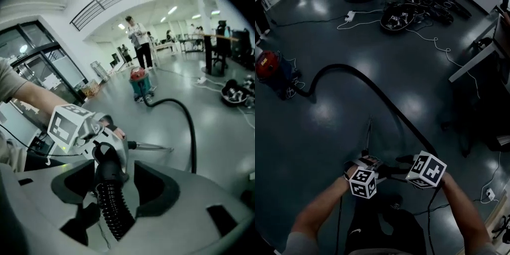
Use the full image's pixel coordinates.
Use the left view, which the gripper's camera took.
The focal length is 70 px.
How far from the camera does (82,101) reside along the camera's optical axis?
8.151 ft

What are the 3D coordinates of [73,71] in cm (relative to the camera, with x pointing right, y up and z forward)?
(-204.7, 227.6, 208.7)

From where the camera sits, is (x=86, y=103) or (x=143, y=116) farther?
(x=86, y=103)

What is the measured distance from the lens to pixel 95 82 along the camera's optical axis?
2583 millimetres

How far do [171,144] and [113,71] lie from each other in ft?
15.96

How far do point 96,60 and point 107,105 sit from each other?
327.7 centimetres

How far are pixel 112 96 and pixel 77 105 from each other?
1.57 m

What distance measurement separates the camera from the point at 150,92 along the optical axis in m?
1.15

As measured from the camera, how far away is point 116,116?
1.25 m

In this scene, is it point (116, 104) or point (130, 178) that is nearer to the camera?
point (130, 178)

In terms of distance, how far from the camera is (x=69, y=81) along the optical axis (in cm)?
198.9

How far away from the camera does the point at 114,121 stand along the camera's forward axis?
1206mm

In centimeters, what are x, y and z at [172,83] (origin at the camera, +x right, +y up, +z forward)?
(86.0, 78.2, 119.5)

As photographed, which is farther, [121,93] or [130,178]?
[121,93]

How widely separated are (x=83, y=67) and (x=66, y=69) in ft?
2.25

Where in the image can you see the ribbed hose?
(112,209)

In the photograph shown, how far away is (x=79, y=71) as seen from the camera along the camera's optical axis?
2.29m

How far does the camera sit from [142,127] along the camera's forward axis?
0.93 m
